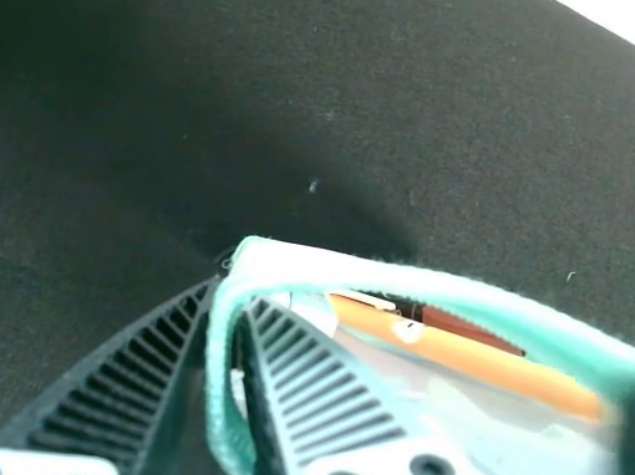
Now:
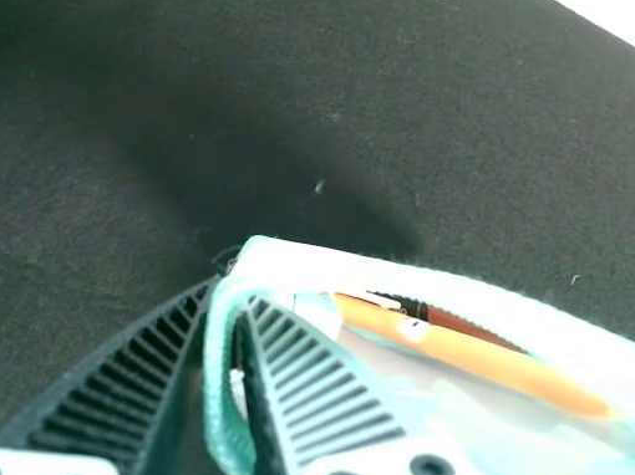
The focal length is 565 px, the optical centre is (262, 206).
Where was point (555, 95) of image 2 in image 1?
[550, 91]
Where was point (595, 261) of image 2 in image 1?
[591, 258]
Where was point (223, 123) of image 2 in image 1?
[216, 124]
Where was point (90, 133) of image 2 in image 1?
[82, 135]
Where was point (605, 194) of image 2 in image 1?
[601, 191]
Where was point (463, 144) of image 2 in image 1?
[458, 142]
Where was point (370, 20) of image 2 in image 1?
[363, 18]
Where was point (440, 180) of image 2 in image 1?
[434, 179]
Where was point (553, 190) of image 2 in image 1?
[548, 187]
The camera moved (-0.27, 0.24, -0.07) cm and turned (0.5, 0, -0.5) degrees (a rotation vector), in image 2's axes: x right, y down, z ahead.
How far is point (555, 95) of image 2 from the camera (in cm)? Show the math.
Match in image 1: (550, 91)
Lens distortion: small
Without the rotation = (550, 91) rotated by (-0.5, 0, 0.5) degrees = (550, 99)
Shift in x = 550 - 555 = -5 px, too small to triangulate
Depth by eye: about 28.5 cm
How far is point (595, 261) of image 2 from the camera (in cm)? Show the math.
Match in image 1: (591, 258)
Lens distortion: small
Without the rotation = (591, 258) rotated by (-0.5, 0, 0.5) degrees = (591, 266)
Shift in y = 266 - 261 = 5 px, too small to triangulate
Depth by eye: about 29.0 cm
